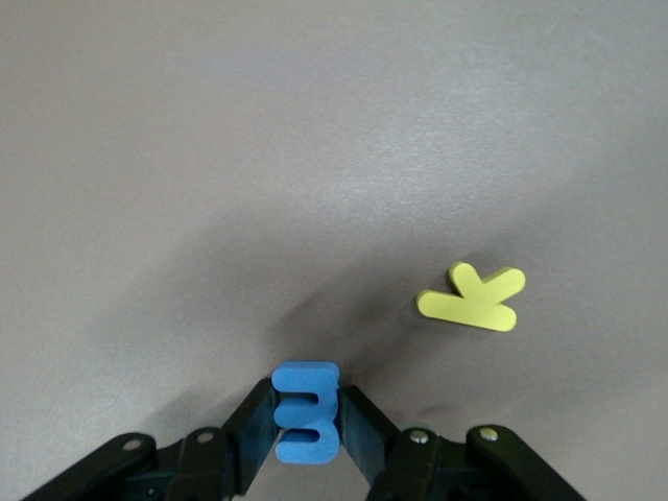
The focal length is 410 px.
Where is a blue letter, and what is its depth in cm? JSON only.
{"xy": [305, 414], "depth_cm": 14.0}
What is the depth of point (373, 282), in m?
0.15
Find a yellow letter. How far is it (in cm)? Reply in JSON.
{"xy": [473, 297], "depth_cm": 13.9}
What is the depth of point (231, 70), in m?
0.15
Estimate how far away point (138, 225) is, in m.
0.15
